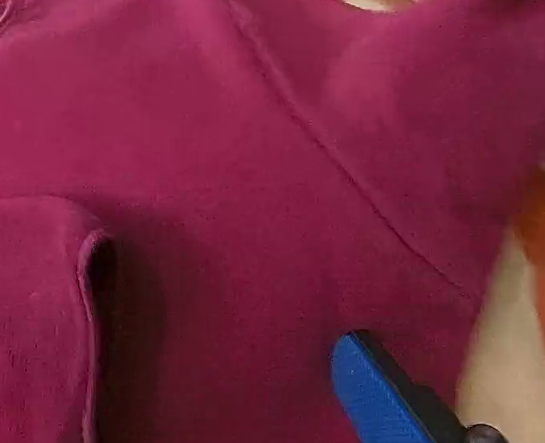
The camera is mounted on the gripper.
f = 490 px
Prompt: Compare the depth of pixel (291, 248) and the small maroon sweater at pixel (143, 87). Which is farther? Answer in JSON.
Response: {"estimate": "small maroon sweater at pixel (143, 87)"}

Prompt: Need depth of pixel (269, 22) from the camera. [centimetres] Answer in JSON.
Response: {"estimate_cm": 15.0}

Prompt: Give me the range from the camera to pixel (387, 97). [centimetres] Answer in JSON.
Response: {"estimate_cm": 12.2}

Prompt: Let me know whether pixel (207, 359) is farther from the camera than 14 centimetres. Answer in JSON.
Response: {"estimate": false}

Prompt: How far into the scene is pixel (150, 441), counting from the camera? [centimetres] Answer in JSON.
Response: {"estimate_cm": 10.6}

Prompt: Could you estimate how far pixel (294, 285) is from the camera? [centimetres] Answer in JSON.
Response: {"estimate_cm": 11.4}

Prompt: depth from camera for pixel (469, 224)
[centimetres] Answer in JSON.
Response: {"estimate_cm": 12.0}

